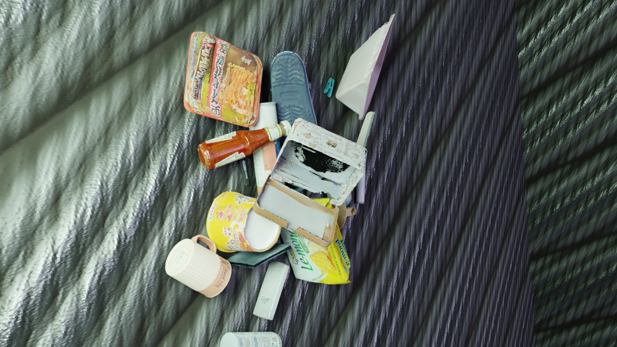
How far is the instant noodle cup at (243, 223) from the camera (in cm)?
96.2
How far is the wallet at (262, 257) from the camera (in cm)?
99.8
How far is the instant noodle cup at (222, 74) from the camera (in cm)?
92.3
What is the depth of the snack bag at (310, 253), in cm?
109.6
